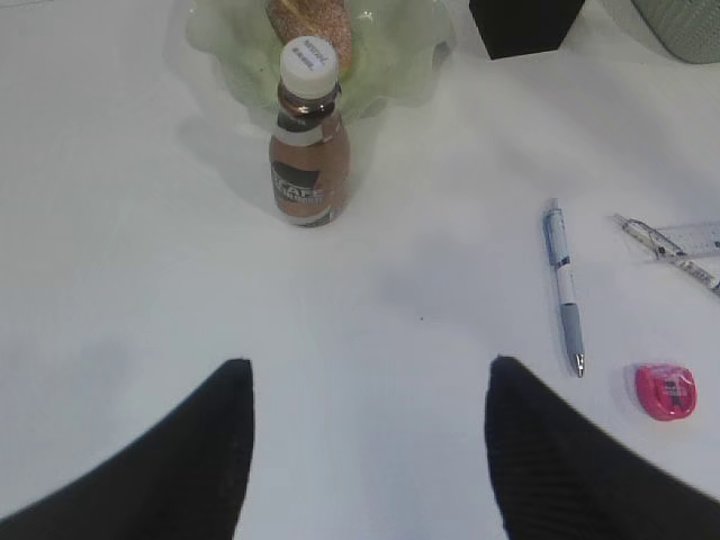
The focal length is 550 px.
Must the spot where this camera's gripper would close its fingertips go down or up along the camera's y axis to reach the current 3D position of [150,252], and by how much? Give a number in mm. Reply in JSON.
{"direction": "up", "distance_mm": 31}

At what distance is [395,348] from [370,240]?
9.0 cm

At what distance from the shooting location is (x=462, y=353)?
41.5 centimetres

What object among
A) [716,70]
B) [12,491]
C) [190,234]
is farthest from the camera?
[716,70]

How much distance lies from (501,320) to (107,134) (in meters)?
0.354

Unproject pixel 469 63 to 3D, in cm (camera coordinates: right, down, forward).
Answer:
(10.3, -17.9, 52.6)

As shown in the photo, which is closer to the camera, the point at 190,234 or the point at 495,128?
the point at 190,234

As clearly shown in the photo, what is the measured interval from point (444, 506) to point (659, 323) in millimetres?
221

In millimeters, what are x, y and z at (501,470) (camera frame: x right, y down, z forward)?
(28, 43, 110)

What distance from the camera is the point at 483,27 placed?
535 millimetres

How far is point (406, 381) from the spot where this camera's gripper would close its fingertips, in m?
0.291

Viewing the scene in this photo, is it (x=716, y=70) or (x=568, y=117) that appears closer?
(x=568, y=117)

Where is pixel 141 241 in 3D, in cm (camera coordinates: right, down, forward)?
(-16.9, -0.8, 42.9)

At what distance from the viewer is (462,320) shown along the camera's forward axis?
1.395 feet

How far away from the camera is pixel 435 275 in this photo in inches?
17.24

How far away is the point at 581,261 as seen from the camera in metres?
0.453

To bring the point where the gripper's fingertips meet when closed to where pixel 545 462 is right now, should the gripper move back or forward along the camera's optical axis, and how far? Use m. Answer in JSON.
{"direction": "back", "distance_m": 0.032}

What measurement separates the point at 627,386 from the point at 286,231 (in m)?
0.284

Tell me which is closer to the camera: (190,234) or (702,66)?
(190,234)

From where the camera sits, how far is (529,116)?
0.508 metres

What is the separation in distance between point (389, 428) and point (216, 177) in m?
0.241

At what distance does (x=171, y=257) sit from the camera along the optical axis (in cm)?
42.6

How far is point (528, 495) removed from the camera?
0.316ft

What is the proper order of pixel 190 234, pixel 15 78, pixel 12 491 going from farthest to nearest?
pixel 15 78 > pixel 190 234 > pixel 12 491

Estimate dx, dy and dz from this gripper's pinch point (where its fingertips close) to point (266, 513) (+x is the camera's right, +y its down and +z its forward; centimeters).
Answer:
(-6.4, 13.8, 24.2)

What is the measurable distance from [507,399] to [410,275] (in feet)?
1.089

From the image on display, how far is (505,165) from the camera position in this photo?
1.588ft
